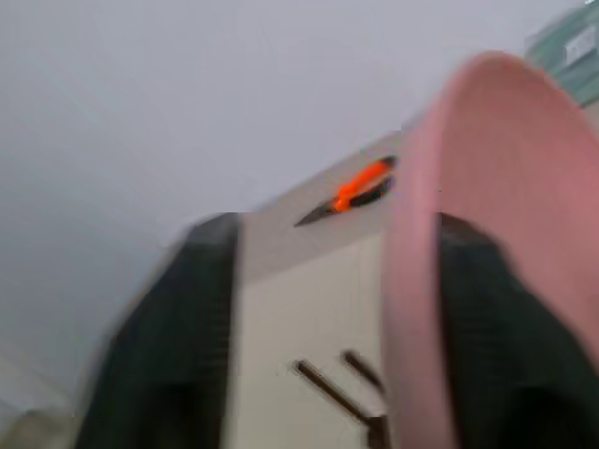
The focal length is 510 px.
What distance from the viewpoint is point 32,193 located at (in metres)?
0.922

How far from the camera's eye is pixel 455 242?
0.076m

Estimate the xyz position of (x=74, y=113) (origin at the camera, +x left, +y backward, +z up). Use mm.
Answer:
(360, -777, 178)

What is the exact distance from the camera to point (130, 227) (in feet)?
3.021

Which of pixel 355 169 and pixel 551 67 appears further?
pixel 355 169

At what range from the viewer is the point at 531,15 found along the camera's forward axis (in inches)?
20.59

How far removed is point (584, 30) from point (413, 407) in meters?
0.502

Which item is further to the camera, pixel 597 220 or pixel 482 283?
pixel 597 220

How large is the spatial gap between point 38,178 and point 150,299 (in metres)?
0.941

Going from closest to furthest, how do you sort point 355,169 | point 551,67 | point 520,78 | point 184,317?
point 184,317
point 520,78
point 551,67
point 355,169

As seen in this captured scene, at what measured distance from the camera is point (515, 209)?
159 mm

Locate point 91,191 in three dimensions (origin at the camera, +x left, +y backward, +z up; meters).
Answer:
(0.372, -0.880, 0.059)

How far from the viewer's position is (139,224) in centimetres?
91.2

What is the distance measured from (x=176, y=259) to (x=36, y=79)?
82.0 centimetres

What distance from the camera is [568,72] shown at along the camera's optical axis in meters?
0.454

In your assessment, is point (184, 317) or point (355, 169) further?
point (355, 169)

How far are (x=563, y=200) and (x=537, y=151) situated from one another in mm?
21

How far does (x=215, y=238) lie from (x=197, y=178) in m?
0.751

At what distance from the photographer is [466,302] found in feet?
0.228

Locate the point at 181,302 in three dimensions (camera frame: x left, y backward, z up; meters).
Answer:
(0.016, -0.068, -0.011)

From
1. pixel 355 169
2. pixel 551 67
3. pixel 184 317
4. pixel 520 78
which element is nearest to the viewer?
pixel 184 317

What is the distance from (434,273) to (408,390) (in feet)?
0.055

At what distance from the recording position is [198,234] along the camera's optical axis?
0.266 feet
